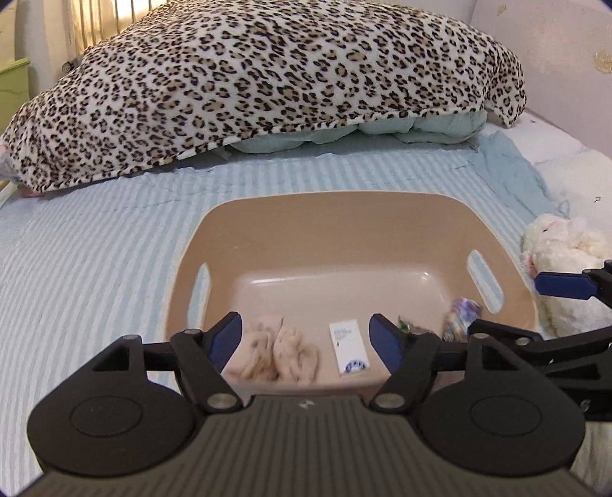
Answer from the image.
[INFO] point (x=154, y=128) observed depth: 49.1 cm.
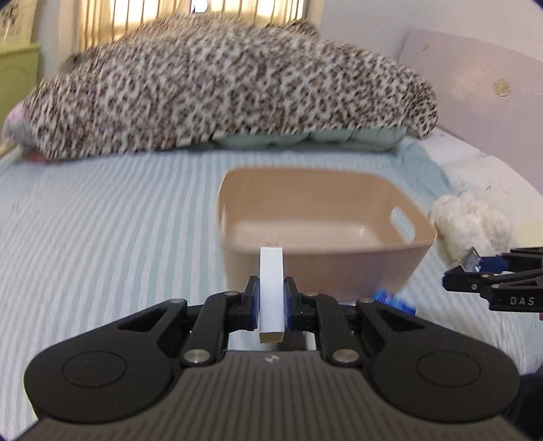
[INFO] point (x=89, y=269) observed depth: 31.4 cm.
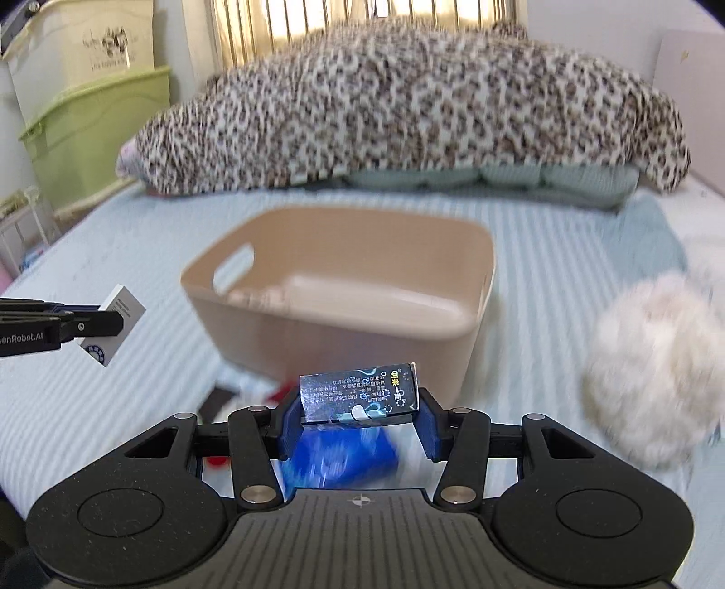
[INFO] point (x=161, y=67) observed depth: 105.8 cm.
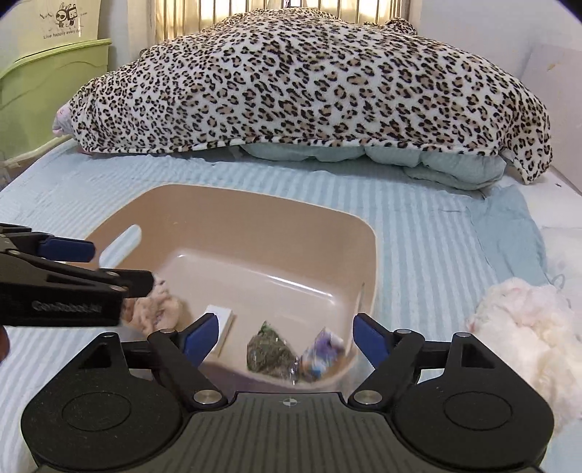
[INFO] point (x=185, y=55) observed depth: 54.2 cm.
